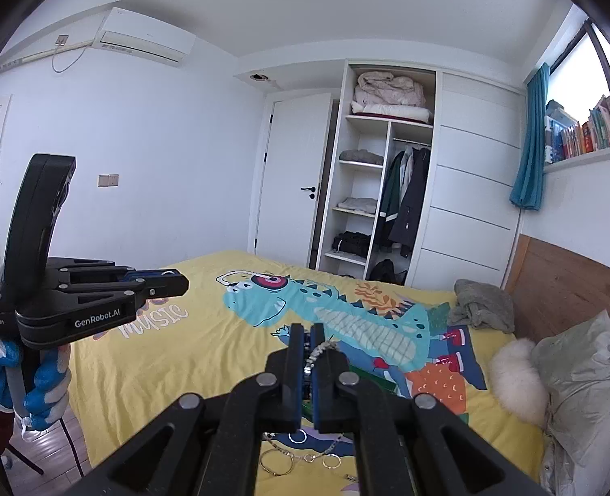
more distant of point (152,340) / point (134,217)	Point (134,217).
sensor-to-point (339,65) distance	5.5 feet.
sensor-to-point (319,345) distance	0.3 feet.
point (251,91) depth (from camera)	7.7 feet.
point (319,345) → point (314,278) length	4.3 feet.
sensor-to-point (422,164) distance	5.2 feet.
